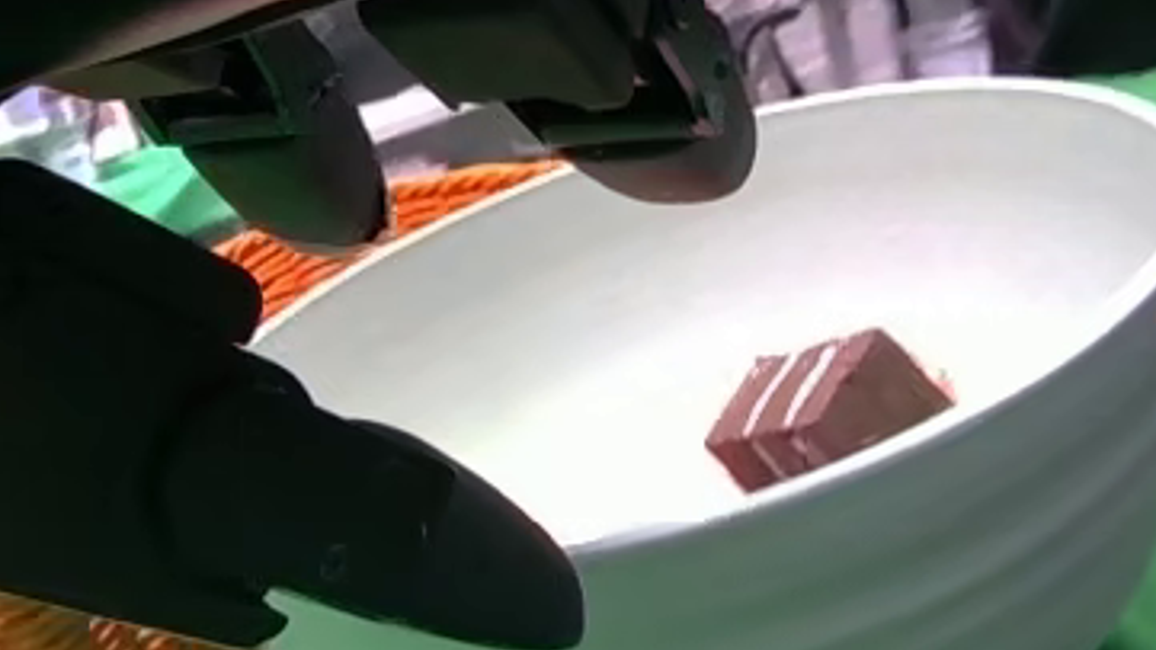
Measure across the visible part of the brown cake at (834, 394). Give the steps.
Physical size ≈ 4.4 cm
Edges: (705, 445), (917, 363)
Size in the image = √((917 − 705)² + (445 − 363)²) = 227 px
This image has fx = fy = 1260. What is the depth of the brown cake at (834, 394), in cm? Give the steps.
Depth = focal length × physical size / size in the image = 1260 × 4.4 / 227 = 24.4 cm
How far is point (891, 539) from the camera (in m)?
0.166
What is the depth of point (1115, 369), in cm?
17.4
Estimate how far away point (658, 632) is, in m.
0.166
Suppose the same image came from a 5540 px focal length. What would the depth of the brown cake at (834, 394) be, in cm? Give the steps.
Depth = focal length × physical size / size in the image = 5540 × 4.4 / 227 = 107.4 cm
